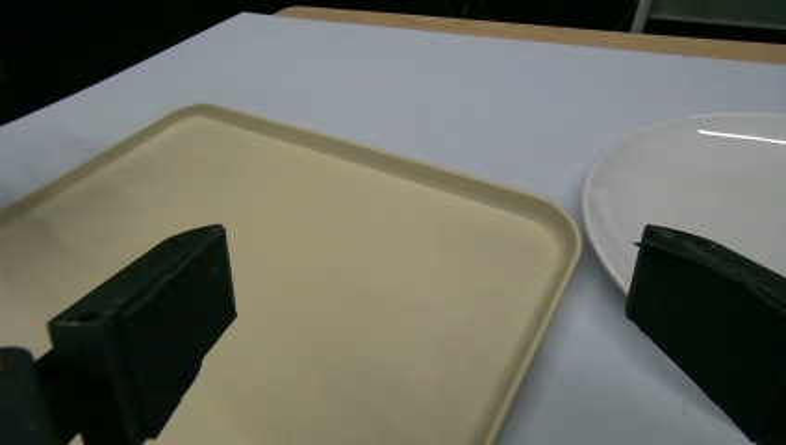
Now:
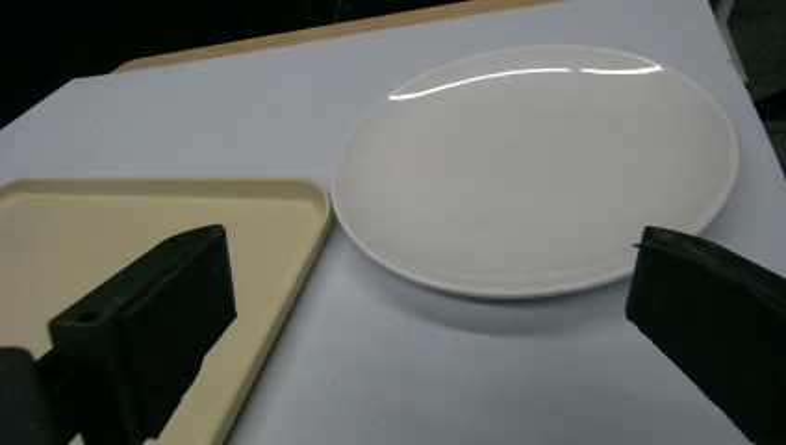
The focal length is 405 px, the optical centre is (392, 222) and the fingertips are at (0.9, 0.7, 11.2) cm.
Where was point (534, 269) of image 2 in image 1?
out of view
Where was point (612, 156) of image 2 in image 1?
out of view
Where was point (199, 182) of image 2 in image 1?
[407, 163]
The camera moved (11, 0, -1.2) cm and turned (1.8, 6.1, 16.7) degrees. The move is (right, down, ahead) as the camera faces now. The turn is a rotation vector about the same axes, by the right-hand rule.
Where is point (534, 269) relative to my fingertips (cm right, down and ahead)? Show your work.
Same point in image 1: out of view, so can't triangulate
Depth by eye ≈ 17.2 cm
Right of the camera = (x - centre x) × depth / focal length = (534 - 392) × 17.2 / 405 = 6.0 cm
Down from the camera = (y - centre y) × depth / focal length = (269 - 222) × 17.2 / 405 = 2.0 cm
From the fingertips = (right, down, depth) - fingertips = (6.0, 2.0, 17.2) - (0.9, 0.7, 11.2) = (5.1, 1.3, 6.0) cm
Between the fingers? no
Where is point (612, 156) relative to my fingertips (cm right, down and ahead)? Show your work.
Same point in image 1: out of view, so can't triangulate
Depth by eye ≈ 21.0 cm
Right of the camera = (x - centre x) × depth / focal length = (612 - 392) × 21.0 / 405 = 11.4 cm
Down from the camera = (y - centre y) × depth / focal length = (156 - 222) × 21.0 / 405 = -3.4 cm
From the fingertips = (right, down, depth) - fingertips = (11.4, -3.4, 21.0) - (0.9, 0.7, 11.2) = (10.5, -4.1, 9.8) cm
Between the fingers? no
